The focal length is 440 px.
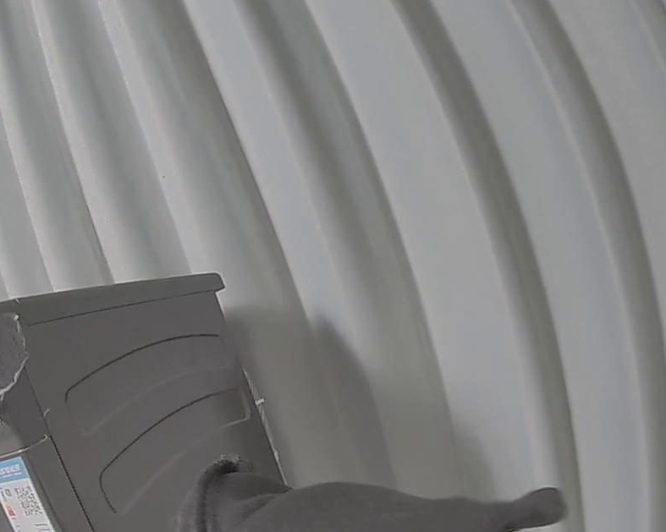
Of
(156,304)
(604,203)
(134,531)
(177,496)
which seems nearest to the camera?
(134,531)

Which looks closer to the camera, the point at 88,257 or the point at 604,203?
the point at 604,203

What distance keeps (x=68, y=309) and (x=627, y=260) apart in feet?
2.55

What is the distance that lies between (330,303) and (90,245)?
0.60 m

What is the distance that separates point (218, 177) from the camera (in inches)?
32.86

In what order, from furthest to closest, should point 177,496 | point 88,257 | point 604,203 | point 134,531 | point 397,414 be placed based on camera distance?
point 88,257
point 397,414
point 604,203
point 177,496
point 134,531

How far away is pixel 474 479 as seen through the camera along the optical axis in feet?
2.54

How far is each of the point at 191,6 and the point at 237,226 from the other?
19.89 inches

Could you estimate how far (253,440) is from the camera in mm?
599

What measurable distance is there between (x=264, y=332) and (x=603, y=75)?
0.74 metres

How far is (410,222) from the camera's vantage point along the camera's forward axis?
2.614ft

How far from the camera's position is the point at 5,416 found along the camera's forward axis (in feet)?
0.91

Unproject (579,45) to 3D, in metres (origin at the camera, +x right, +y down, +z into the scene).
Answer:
(0.417, -0.386, 0.698)

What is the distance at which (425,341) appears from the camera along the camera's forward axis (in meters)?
0.80

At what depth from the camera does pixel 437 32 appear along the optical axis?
2.426ft

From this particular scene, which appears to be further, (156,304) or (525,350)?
(525,350)

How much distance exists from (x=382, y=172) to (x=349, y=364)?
349 mm

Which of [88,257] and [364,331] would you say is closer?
[364,331]

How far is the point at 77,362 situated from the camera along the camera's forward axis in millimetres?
366

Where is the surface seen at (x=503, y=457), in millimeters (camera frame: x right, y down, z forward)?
(318, 327, 726)

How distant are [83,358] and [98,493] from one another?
5.23 inches

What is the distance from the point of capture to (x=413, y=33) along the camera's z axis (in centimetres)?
71.8

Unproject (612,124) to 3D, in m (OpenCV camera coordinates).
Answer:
(0.466, -0.253, 0.697)
